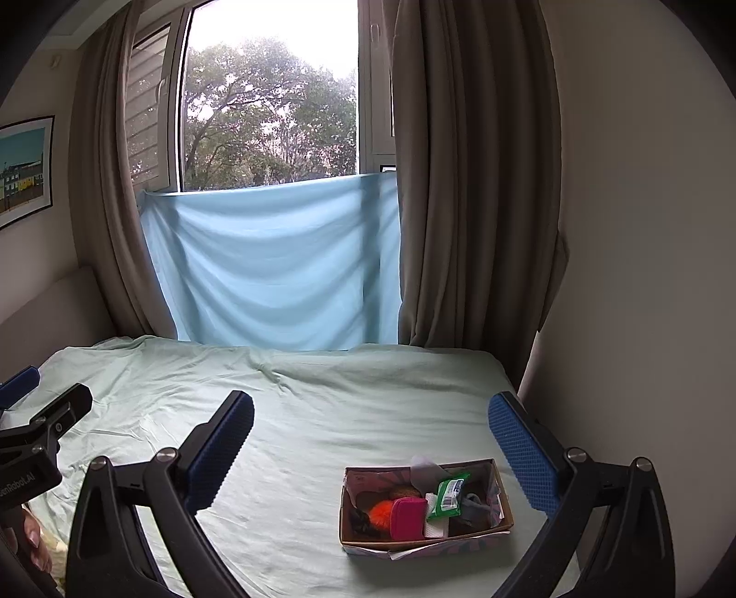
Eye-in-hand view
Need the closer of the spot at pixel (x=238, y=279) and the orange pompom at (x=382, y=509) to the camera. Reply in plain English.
Of the two, the spot at pixel (x=238, y=279) and the orange pompom at (x=382, y=509), the one nearest the camera is the orange pompom at (x=382, y=509).
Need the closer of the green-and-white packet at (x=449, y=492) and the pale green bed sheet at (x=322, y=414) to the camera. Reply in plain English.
Of the two, the green-and-white packet at (x=449, y=492) and the pale green bed sheet at (x=322, y=414), the one nearest the camera is the green-and-white packet.
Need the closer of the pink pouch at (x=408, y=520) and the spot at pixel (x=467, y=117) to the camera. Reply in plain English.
Of the two, the pink pouch at (x=408, y=520) and the spot at pixel (x=467, y=117), the one nearest the camera is the pink pouch at (x=408, y=520).
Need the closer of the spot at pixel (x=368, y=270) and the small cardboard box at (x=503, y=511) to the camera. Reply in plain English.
Of the two, the spot at pixel (x=368, y=270) and the small cardboard box at (x=503, y=511), the one nearest the camera is the small cardboard box at (x=503, y=511).
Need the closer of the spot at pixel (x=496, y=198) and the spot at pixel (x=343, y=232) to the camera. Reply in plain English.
Of the two, the spot at pixel (x=496, y=198) and the spot at pixel (x=343, y=232), the one nearest the camera is the spot at pixel (x=496, y=198).
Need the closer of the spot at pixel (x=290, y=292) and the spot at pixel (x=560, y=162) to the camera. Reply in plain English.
Of the two, the spot at pixel (x=290, y=292) and the spot at pixel (x=560, y=162), the one nearest the camera is the spot at pixel (x=560, y=162).
